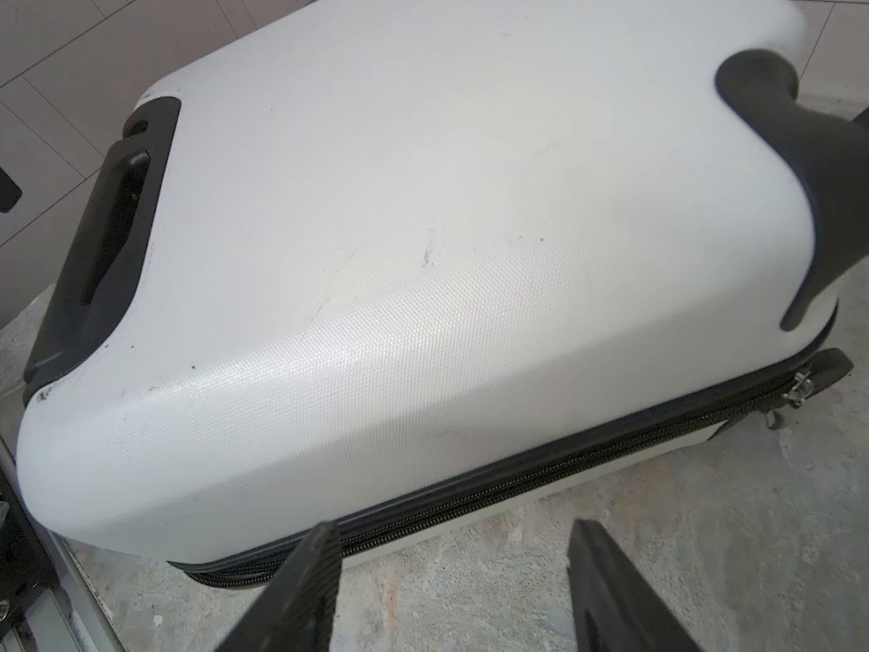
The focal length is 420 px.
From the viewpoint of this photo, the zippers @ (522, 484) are 18.7 centimetres away.
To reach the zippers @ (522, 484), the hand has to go right.
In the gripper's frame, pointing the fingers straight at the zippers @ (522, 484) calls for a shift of 2.9 centimetres to the right and 6.5 centimetres down.
